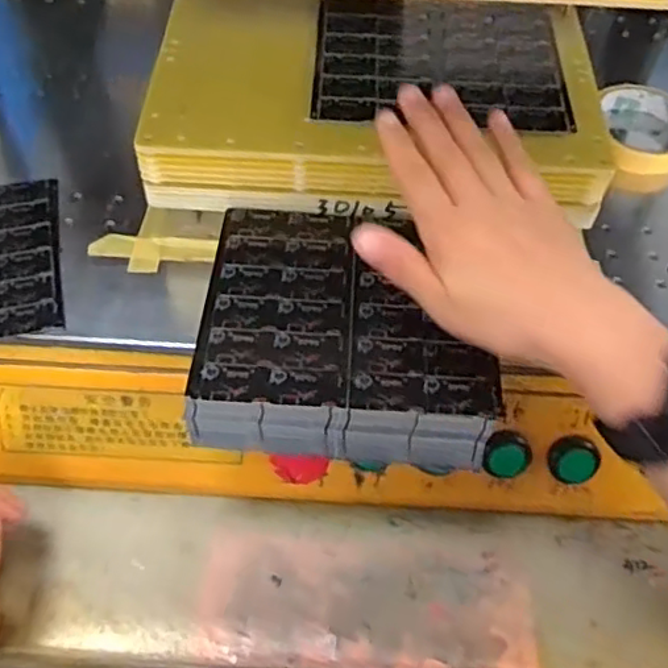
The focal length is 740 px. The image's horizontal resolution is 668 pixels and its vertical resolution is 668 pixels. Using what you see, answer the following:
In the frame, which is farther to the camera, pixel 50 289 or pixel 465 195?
pixel 50 289

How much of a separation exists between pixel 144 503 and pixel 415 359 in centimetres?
21.1

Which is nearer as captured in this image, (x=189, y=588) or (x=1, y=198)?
(x=189, y=588)

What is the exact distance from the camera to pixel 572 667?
1.456 ft

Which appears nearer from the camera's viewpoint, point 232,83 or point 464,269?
point 464,269

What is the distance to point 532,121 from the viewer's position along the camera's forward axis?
462 millimetres

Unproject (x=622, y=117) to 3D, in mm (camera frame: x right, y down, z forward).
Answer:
(241, -180, 619)

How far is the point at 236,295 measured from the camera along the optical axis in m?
0.434

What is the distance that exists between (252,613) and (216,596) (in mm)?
25

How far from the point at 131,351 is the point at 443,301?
0.686ft

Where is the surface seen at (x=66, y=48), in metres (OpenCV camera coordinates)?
(-0.251, -0.268, 0.701)

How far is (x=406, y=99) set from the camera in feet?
1.368

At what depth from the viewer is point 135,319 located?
1.581 ft

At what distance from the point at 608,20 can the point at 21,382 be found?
0.702m

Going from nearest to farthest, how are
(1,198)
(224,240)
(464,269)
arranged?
(464,269) → (224,240) → (1,198)

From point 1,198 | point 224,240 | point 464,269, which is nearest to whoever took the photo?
point 464,269

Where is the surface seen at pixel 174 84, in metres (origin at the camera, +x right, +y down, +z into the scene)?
(-0.102, -0.160, 0.479)

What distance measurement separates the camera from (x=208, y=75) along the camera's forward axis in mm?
487

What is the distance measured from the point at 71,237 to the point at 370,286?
216 mm

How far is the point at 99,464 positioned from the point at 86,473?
0.48 inches

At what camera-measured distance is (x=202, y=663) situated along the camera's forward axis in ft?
1.428

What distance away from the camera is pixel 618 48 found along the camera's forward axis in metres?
0.802

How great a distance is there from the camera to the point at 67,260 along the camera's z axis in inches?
19.59
